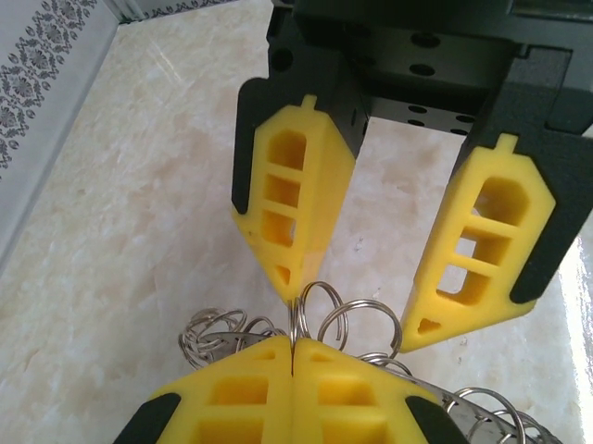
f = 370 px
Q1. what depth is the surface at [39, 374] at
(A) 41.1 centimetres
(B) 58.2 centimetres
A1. A

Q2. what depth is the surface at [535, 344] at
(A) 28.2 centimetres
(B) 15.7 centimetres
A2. A

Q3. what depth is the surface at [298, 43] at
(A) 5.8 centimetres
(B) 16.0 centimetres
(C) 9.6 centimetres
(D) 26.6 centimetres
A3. C

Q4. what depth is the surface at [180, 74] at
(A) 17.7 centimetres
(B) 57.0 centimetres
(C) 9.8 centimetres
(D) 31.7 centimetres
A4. B

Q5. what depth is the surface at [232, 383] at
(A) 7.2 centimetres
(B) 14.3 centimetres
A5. A

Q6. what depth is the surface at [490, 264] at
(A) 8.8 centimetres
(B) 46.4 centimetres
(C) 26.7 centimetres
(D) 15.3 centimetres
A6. A

